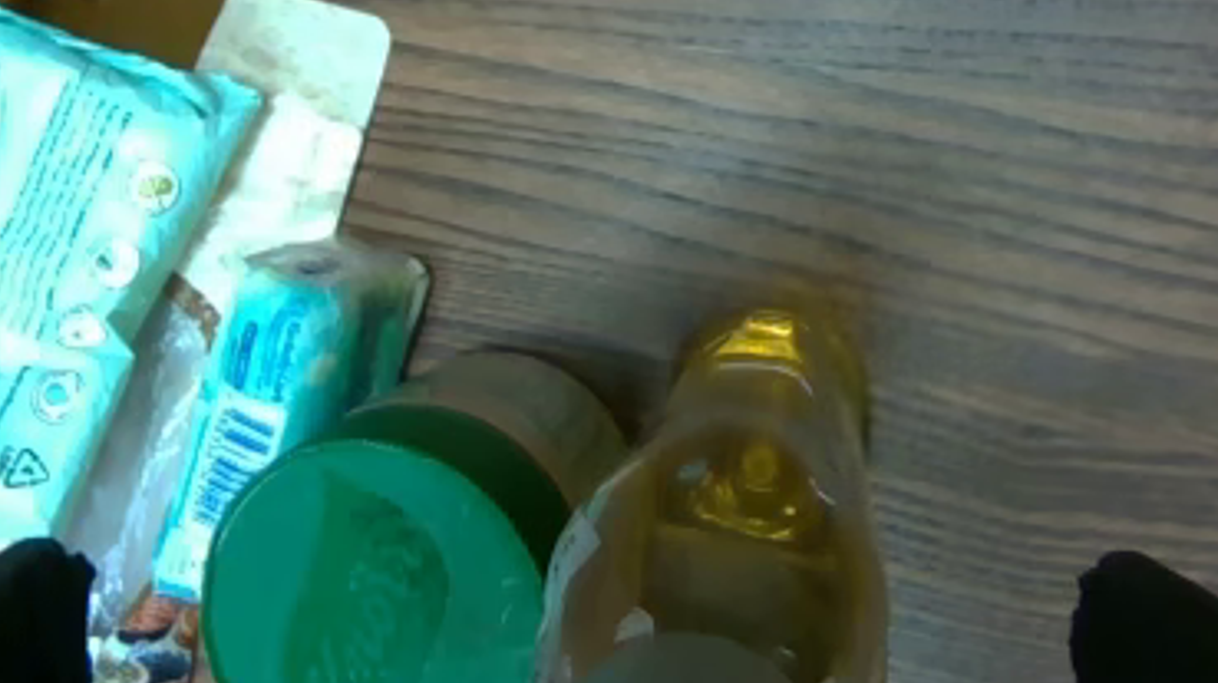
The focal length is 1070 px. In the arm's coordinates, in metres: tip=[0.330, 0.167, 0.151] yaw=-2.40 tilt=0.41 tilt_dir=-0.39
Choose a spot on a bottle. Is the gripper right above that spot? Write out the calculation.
Bottle: pixel (714, 625)
Going straight down, the gripper lands at: (655, 486)
Gap right in the picture ~ 0.008 m
Gap up in the picture ~ -0.009 m
Picture right, in the arm's axes = (cos(yaw), sin(yaw)) = (cos(-2.40), sin(-2.40)) = (-0.737, -0.675)
Picture up, in the arm's axes = (-sin(yaw), cos(yaw)) = (0.675, -0.737)
Move = gap right * picture right + gap up * picture up = 0.008 * (-0.737, -0.675) + (-0.009) * (0.675, -0.737) = (-0.012, 0.001) m
Target = tip + move = (0.330, 0.167) + (-0.012, 0.001) = (0.318, 0.168) m
Length of the move = sqrt((-0.012)**2 + 0.001**2) = 0.012 m
Lined up (within 0.02 m)? 0.012 < 0.02, so yes
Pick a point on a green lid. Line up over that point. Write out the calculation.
Green lid: pixel (368, 579)
Going straight down, the gripper lands at: (655, 486)
Gap right in the picture ~ -0.057 m
Gap up in the picture ~ -0.034 m
Picture right, in the arm's axes = (cos(yaw), sin(yaw)) = (cos(-2.40), sin(-2.40)) = (-0.737, -0.675)
Picture up, in the arm's axes = (-sin(yaw), cos(yaw)) = (0.675, -0.737)
Move = gap right * picture right + gap up * picture up = -0.057 * (-0.737, -0.675) + (-0.034) * (0.675, -0.737) = (0.019, 0.064) m
Target = tip + move = (0.330, 0.167) + (0.019, 0.064) = (0.349, 0.231) m
Length of the move = sqrt(0.019**2 + 0.064**2) = 0.067 m
Already lined up (within 0.02 m)? 0.067 >= 0.02, so no
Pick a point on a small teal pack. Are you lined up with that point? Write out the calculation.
Small teal pack: pixel (308, 357)
Going straight down, the gripper lands at: (655, 486)
Gap right in the picture ~ -0.083 m
Gap up in the picture ~ -0.003 m
Picture right, in the arm's axes = (cos(yaw), sin(yaw)) = (cos(-2.40), sin(-2.40)) = (-0.737, -0.675)
Picture up, in the arm's axes = (-sin(yaw), cos(yaw)) = (0.675, -0.737)
Move = gap right * picture right + gap up * picture up = -0.083 * (-0.737, -0.675) + (-0.003) * (0.675, -0.737) = (0.059, 0.058) m
Target = tip + move = (0.330, 0.167) + (0.059, 0.058) = (0.389, 0.225) m
Length of the move = sqrt(0.059**2 + 0.058**2) = 0.083 m
Lined up (within 0.02 m)? 0.083 >= 0.02, so no
